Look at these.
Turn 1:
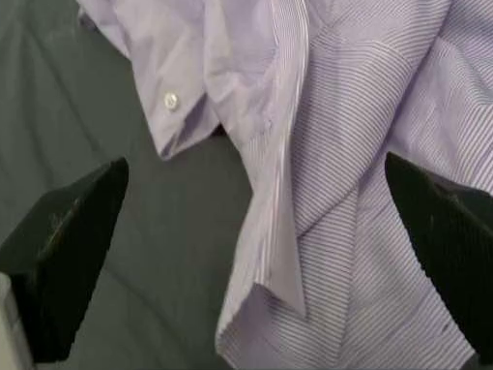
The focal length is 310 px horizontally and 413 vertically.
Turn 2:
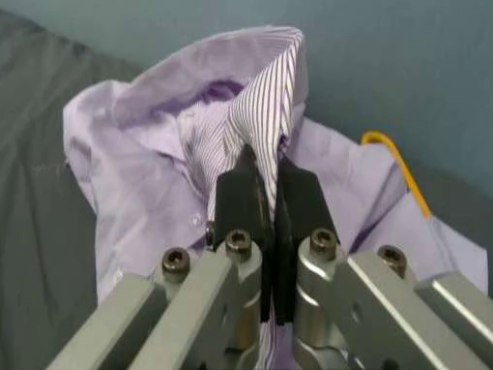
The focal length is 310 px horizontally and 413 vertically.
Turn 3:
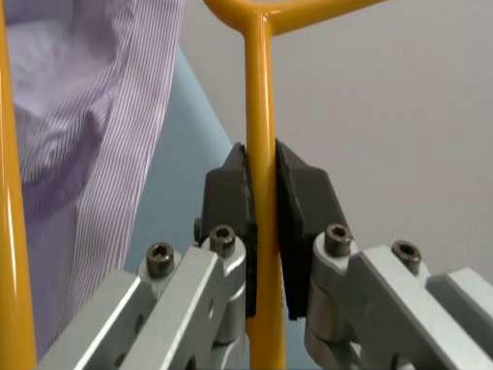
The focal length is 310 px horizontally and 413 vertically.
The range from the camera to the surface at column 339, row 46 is 72.5 centimeters.
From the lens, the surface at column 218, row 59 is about 79.1 centimeters away.
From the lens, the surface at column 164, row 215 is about 60.5 centimeters away.
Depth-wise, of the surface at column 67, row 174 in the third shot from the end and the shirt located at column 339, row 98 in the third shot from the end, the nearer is the shirt located at column 339, row 98 in the third shot from the end.
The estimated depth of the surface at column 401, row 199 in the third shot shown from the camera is 69.9 centimeters.
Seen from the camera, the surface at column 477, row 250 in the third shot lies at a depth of 67.3 centimeters.
